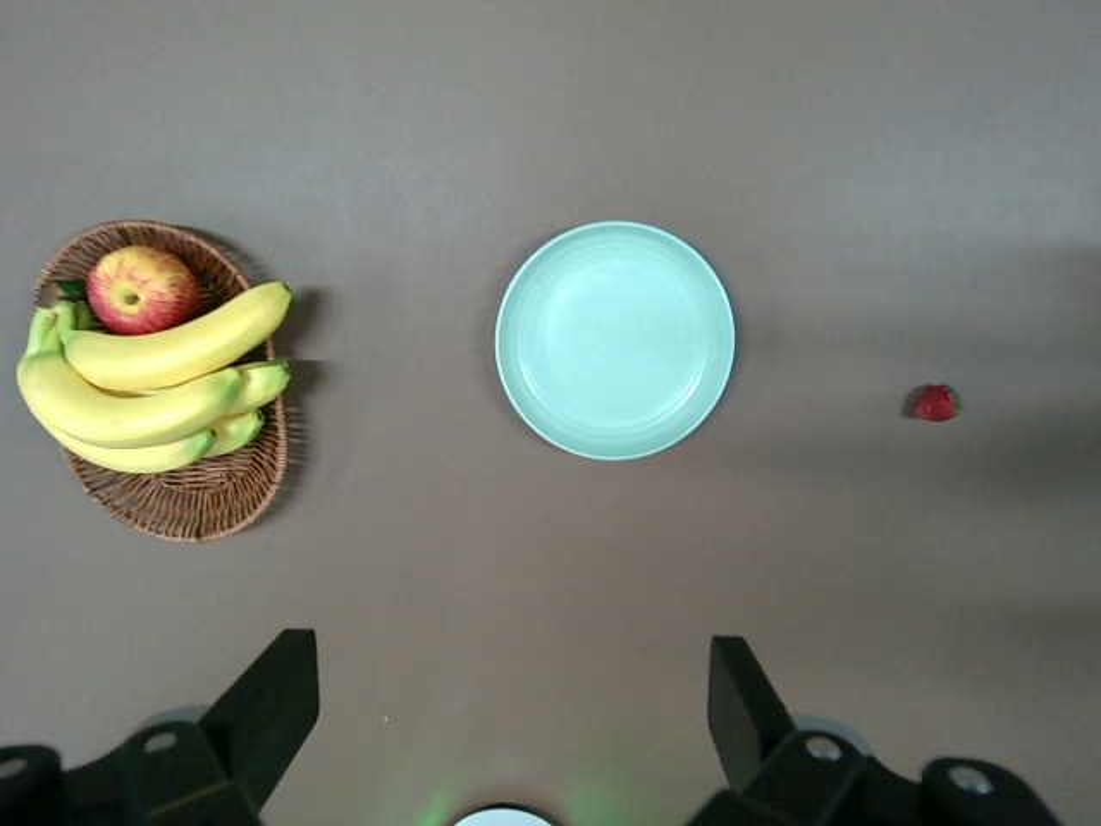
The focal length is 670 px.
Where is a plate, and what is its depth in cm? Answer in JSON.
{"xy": [616, 317], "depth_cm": 56.6}
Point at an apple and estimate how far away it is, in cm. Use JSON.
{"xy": [143, 291], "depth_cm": 50.5}
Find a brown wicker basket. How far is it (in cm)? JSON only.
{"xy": [209, 499], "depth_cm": 61.3}
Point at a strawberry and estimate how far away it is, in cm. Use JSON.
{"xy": [934, 400], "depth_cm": 56.7}
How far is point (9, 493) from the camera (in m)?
0.62
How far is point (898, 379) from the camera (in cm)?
57.9
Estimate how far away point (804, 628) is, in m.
0.64
